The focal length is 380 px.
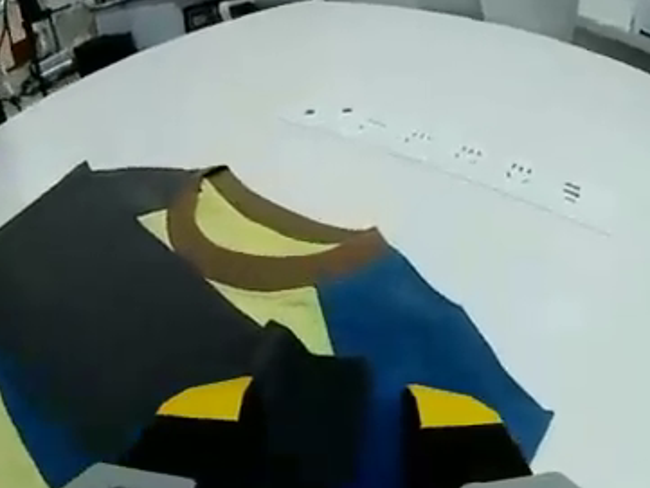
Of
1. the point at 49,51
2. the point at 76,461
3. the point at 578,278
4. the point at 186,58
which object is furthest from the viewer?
the point at 49,51

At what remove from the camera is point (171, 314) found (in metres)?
0.17

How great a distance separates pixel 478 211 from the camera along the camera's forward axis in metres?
0.22

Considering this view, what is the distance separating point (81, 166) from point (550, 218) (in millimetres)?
361

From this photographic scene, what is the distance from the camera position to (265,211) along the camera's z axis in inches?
8.87

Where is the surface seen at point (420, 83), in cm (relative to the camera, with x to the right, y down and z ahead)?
(10.5, -17.3, 37.9)

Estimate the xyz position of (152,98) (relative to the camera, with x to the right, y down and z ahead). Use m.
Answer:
(-0.208, -0.172, 0.398)

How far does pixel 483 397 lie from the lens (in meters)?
0.13

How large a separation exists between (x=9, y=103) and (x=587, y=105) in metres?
4.64

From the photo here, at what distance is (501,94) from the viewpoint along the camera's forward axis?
1.177 feet

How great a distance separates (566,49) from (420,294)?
67.2 cm

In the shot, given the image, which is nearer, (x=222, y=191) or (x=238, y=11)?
(x=222, y=191)

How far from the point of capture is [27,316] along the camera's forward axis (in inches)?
6.41

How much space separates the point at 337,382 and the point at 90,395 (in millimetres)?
109

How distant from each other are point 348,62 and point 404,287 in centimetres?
36.2

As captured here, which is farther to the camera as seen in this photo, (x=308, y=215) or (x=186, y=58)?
(x=186, y=58)

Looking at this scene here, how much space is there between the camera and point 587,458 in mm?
110

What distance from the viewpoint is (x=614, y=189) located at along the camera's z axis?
23.3cm

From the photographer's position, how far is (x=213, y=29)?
2.190 feet

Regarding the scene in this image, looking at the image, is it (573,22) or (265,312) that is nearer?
(265,312)

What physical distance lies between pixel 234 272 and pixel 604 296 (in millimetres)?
201

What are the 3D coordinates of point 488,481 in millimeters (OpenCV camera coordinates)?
(33, 50, 62)

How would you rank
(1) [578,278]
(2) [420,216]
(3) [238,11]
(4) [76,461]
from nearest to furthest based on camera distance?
(4) [76,461] < (1) [578,278] < (2) [420,216] < (3) [238,11]
